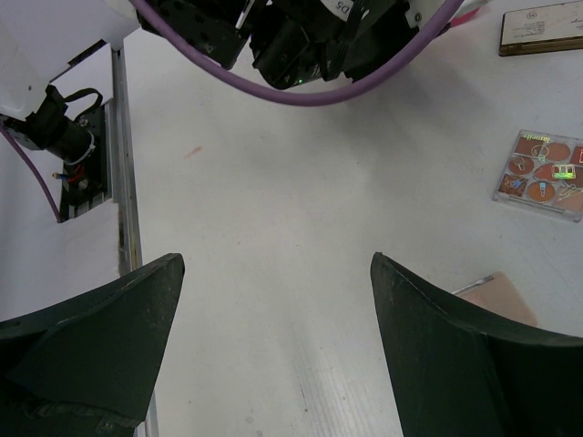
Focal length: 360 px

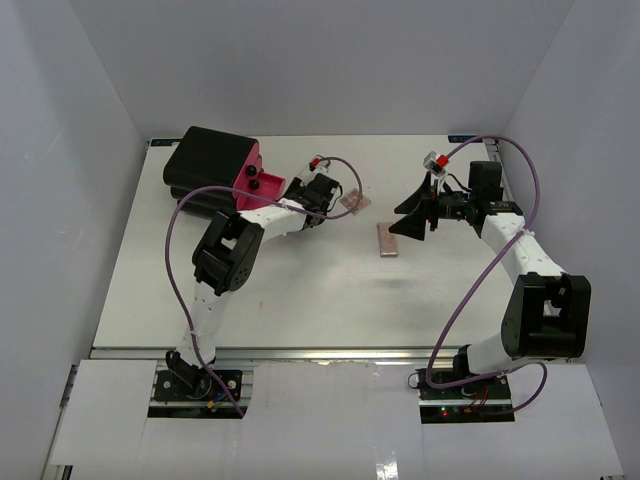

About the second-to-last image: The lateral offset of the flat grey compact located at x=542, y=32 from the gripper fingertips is 0.252 m to the right.
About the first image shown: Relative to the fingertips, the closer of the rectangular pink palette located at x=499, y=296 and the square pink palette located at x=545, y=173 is the rectangular pink palette.
